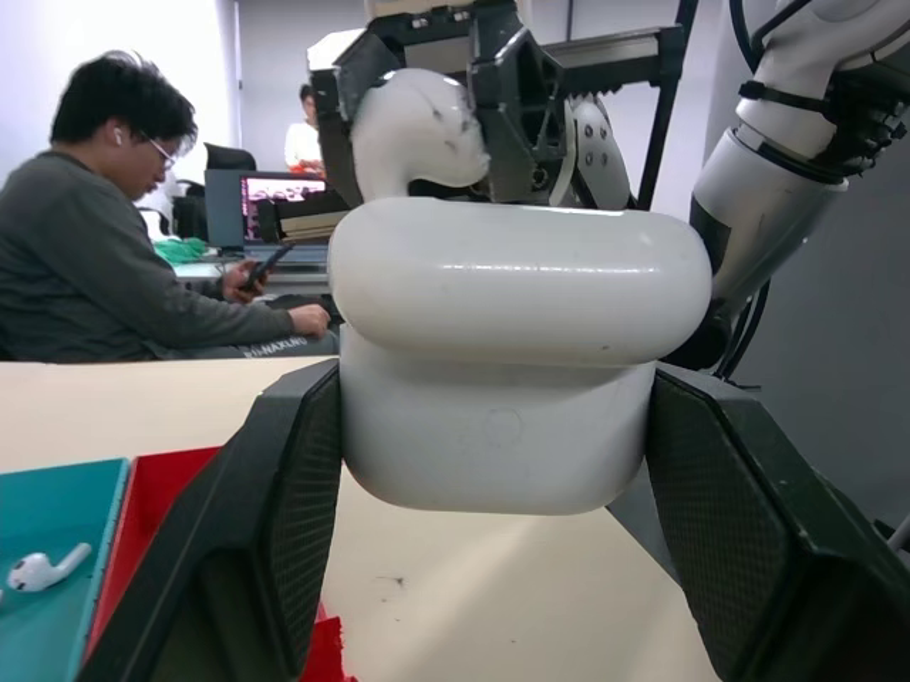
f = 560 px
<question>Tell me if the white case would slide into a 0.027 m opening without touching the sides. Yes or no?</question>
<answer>No.</answer>
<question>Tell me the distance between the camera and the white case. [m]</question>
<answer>The camera is separated from the white case by 0.080 m.</answer>
